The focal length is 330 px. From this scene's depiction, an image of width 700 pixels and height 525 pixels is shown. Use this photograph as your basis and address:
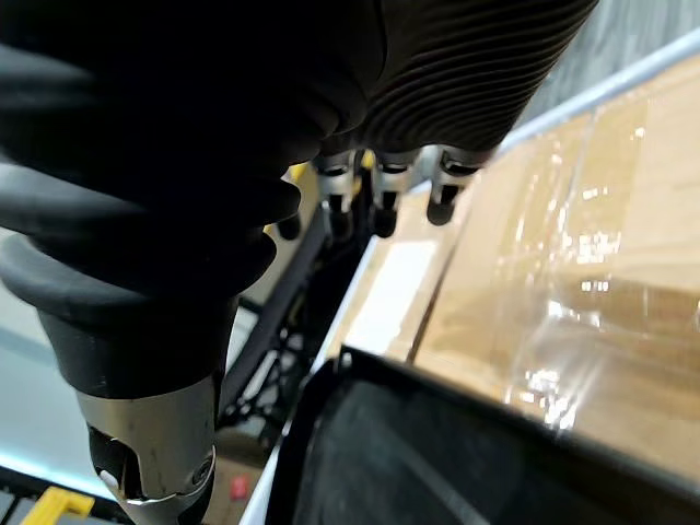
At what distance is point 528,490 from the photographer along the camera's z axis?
0.13m

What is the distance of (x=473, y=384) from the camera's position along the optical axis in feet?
0.61

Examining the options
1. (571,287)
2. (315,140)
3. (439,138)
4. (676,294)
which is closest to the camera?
(315,140)

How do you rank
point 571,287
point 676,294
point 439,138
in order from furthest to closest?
point 571,287 > point 676,294 > point 439,138

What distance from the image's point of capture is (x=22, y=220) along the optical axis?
0.05m

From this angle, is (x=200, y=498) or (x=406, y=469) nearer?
(x=200, y=498)

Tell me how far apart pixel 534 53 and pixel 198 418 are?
0.325ft

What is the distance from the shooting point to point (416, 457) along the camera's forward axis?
18.4 cm

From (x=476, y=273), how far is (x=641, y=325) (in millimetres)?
102

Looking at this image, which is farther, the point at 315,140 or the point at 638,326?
the point at 638,326

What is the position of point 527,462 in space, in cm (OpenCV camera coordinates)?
(7.5, 7.5, 13.5)

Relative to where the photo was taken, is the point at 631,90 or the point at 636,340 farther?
the point at 631,90

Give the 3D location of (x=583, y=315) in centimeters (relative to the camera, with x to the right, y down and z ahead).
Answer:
(10.5, 1.7, 14.6)

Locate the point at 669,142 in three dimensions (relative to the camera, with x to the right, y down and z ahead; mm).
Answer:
(140, -57, 140)

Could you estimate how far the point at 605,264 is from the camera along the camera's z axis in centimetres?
14.6

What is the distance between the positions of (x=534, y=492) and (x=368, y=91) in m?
0.15

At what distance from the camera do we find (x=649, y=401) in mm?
112

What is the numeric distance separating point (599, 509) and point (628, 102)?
0.19 metres

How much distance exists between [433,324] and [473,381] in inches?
2.34

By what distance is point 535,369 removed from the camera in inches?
6.10

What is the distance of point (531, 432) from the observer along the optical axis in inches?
5.51

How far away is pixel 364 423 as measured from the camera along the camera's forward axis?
0.24m

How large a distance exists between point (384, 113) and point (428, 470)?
0.562 ft
